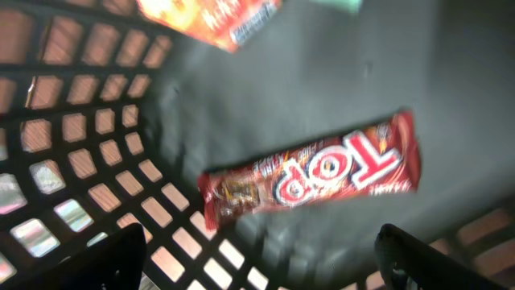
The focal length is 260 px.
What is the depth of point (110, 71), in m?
0.176
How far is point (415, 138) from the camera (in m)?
0.172
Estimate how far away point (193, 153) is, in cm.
24.2
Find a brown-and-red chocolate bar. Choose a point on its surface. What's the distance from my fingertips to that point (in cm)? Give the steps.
Where the fingertips would meet: pixel (256, 238), depth ~ 9.5 cm
Brown-and-red chocolate bar: pixel (362, 163), depth ~ 17.6 cm
Ahead = object depth - fingertip depth = 17.6 - 9.5 = 8.1 cm
Right of the fingertips ~ 7.1 cm
Down from the fingertips ~ -2.1 cm
Distance = sqrt(ahead**2 + right**2 + down**2) = sqrt(8.1**2 + 7.1**2 + (-2.1)**2) = 11.0 cm
